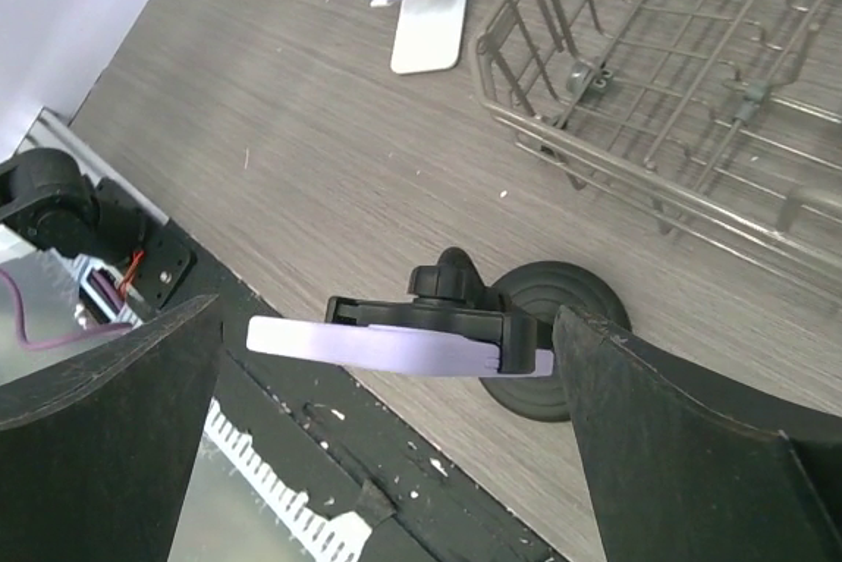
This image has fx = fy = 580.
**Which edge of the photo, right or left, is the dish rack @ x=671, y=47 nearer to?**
right

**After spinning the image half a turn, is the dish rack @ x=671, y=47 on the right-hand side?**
no

